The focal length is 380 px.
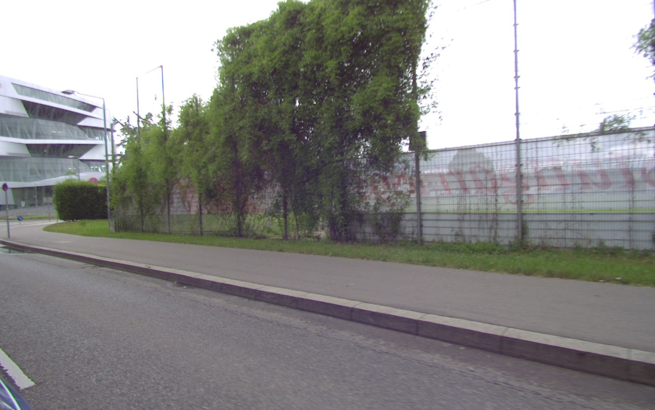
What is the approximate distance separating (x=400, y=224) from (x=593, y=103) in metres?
5.24

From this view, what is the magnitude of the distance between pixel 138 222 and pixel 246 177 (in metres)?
8.70

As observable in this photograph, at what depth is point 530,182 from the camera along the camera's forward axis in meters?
9.22

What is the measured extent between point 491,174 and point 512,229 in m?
1.41

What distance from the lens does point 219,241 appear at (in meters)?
15.0

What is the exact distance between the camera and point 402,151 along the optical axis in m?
10.4

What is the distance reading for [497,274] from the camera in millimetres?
6767

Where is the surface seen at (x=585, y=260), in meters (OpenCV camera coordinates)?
(5.24, 1.10, 7.92)

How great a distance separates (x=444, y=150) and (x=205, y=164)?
30.9 ft

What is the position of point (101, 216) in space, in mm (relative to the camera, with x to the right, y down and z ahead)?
(-24406, 1216, 39697)

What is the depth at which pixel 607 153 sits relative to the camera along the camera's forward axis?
8.41 metres

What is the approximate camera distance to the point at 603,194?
8.44 metres

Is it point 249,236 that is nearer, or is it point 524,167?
point 524,167

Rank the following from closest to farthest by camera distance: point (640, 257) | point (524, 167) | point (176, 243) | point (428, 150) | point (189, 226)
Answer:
point (640, 257) → point (524, 167) → point (428, 150) → point (176, 243) → point (189, 226)

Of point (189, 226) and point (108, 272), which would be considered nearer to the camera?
point (108, 272)

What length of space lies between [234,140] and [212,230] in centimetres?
423

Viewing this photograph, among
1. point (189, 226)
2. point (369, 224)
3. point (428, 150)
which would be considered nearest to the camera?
point (428, 150)

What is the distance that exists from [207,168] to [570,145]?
12.2 metres

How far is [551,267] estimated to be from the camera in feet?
22.3

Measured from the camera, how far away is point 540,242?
912 centimetres

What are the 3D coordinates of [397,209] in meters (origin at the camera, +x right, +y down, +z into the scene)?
(2.05, 0.13, 11.20)

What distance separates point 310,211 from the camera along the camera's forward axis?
41.5 ft

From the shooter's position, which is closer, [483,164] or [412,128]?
[483,164]
